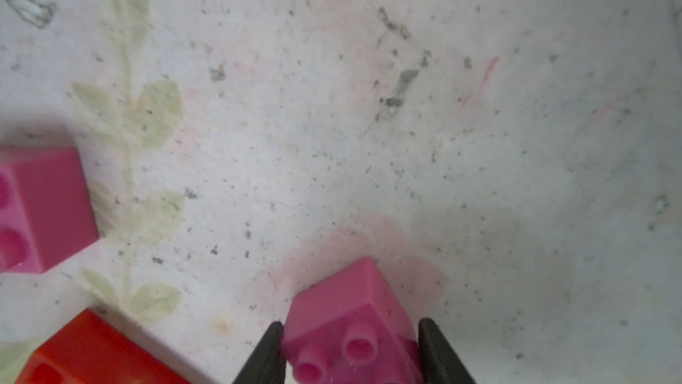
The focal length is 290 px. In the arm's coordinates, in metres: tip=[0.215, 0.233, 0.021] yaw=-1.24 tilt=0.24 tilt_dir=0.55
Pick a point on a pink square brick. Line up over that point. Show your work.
Pink square brick: at (12, 209)
Spot straight below the gripper: (349, 338)
Gap right in the picture ≈ -0.093 m
Gap up in the picture ≈ 0.041 m
Picture right, in the arm's axes = (cos(yaw), sin(yaw)) = (cos(-1.24), sin(-1.24)) = (0.325, -0.946)
Picture up, in the arm's axes = (-sin(yaw), cos(yaw)) = (0.946, 0.325)
Move = gap right · picture right + gap up · picture up = -0.093 · (0.325, -0.946) + 0.041 · (0.946, 0.325) = (0.009, 0.101) m
New position = tip + move = (0.215, 0.233) + (0.009, 0.101) = (0.224, 0.334) m
Distance to move = √(0.009² + 0.101²) = 0.101 m
Lined up already (within 0.02 m)? 0.101 ≥ 0.02, so no
